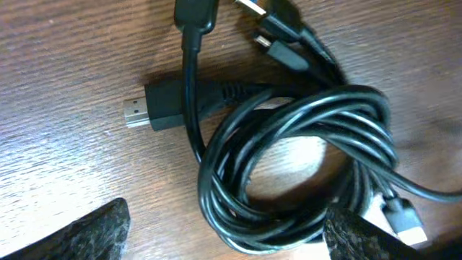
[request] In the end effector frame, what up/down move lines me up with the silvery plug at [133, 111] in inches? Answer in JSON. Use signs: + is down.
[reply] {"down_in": -1.5}
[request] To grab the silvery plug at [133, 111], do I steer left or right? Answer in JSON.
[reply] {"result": "left"}
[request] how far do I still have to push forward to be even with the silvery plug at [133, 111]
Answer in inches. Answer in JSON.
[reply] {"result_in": 0.7}
